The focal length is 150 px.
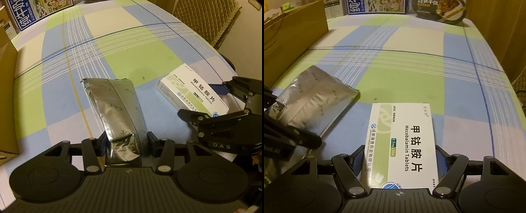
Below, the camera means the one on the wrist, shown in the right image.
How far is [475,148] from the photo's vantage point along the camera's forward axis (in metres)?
0.165

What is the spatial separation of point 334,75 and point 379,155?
0.212 metres

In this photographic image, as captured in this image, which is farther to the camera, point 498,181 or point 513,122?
point 513,122

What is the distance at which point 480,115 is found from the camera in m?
0.202

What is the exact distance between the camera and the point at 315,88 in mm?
170

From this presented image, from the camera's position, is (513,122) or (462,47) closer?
(513,122)

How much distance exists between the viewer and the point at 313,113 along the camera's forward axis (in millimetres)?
161

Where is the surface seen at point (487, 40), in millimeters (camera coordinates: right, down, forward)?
(497, -363, 628)

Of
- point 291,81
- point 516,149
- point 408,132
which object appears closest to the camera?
point 408,132

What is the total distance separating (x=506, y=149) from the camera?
0.159 metres

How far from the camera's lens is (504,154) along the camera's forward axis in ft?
0.509

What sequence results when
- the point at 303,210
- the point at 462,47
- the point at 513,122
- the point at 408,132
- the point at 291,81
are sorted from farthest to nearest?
the point at 462,47
the point at 291,81
the point at 513,122
the point at 408,132
the point at 303,210

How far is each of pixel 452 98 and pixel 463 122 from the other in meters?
0.047

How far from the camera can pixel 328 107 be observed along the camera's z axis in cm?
18.0

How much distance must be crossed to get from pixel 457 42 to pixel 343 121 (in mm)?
375

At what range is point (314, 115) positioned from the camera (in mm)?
162

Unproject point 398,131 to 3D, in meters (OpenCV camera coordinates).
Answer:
(0.003, 0.023, 0.137)

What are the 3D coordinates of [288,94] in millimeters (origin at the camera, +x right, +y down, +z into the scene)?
(-128, -15, 144)

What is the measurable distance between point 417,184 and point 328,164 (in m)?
0.068

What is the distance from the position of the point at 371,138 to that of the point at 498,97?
0.784 feet

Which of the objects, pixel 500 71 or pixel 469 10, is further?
pixel 469 10

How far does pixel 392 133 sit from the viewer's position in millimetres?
135

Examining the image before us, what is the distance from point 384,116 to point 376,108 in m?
0.013
